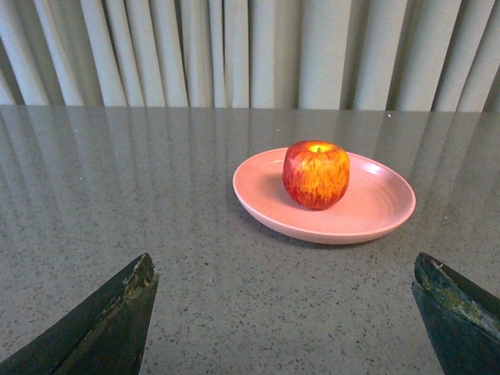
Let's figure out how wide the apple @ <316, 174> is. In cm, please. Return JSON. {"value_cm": 6.7}
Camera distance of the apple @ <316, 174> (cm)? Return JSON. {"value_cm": 30.0}
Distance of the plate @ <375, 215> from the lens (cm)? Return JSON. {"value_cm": 32.9}
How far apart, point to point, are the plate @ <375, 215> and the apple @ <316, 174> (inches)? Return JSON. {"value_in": 3.3}
